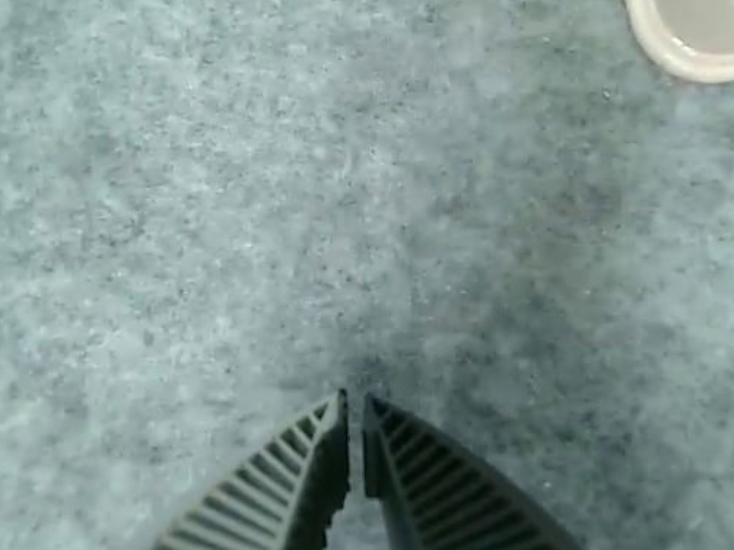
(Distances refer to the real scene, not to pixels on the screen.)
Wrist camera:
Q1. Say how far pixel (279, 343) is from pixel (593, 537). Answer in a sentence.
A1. The vector from pixel (279, 343) to pixel (593, 537) has a length of 88 mm.

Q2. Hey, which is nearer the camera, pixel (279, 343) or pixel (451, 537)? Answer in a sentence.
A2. Between pixel (279, 343) and pixel (451, 537), the one that comes first in depth is pixel (451, 537).

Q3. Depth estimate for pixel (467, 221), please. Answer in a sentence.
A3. In this image, the depth of pixel (467, 221) is roughly 164 mm.

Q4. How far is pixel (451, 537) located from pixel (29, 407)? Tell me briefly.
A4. From pixel (451, 537) to pixel (29, 407) it is 111 mm.

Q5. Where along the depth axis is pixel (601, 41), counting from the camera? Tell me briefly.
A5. Along the camera's viewing axis, pixel (601, 41) is 169 mm out.

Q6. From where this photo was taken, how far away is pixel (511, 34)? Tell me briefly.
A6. Pixel (511, 34) appears at a camera distance of 169 mm.

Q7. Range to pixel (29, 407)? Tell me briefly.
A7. The z-distance from the camera to pixel (29, 407) is 156 mm.

